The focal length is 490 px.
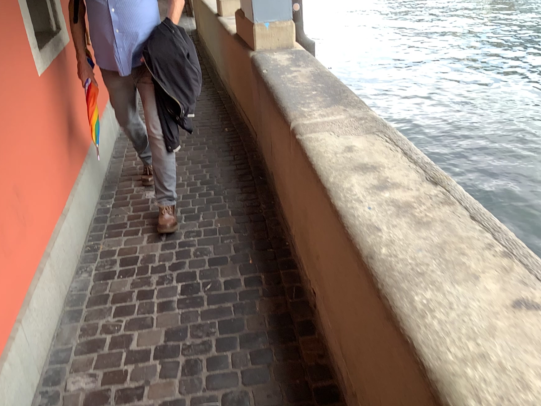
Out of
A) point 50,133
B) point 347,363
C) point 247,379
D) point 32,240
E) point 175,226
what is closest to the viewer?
point 347,363

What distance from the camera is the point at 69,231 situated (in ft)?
7.87

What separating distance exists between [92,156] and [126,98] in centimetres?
52

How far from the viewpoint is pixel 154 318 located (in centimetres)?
207

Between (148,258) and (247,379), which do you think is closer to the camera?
(247,379)

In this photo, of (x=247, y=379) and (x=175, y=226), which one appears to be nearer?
(x=247, y=379)

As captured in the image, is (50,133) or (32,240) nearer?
(32,240)

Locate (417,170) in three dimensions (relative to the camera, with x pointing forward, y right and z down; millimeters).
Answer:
(1688, 499, -110)

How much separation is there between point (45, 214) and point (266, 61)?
171 centimetres

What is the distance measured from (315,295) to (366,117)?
0.82 metres

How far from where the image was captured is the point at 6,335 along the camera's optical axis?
1602mm

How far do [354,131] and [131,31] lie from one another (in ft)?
4.13

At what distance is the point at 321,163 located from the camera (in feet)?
5.92

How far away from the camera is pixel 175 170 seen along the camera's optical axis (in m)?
2.89

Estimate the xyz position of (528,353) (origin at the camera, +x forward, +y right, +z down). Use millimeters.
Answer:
(959, 500, 292)

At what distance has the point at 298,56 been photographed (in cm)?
332

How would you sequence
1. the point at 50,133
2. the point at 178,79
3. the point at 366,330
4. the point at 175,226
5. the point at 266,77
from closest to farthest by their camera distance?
the point at 366,330 < the point at 50,133 < the point at 178,79 < the point at 175,226 < the point at 266,77

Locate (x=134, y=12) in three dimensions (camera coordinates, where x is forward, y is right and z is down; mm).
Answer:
(2458, -678, -945)

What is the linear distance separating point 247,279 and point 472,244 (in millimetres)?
1200

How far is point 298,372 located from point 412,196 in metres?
0.76

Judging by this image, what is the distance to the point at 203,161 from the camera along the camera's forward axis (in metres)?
3.59

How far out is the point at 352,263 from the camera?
139 cm

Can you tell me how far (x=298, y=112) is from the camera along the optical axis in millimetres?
2308
